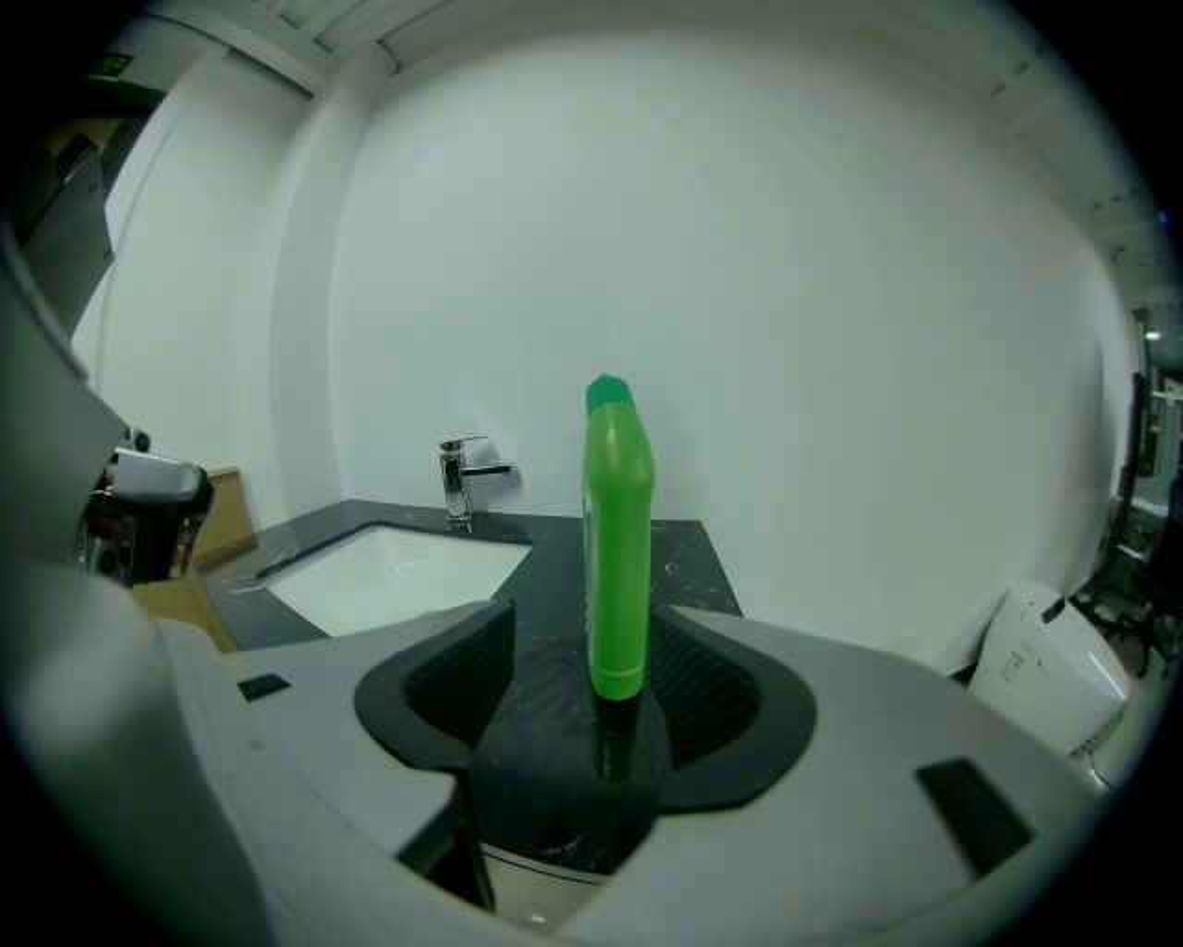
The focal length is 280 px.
(1) For my lab report, what is the width of the bottle?
Solution: 37 millimetres
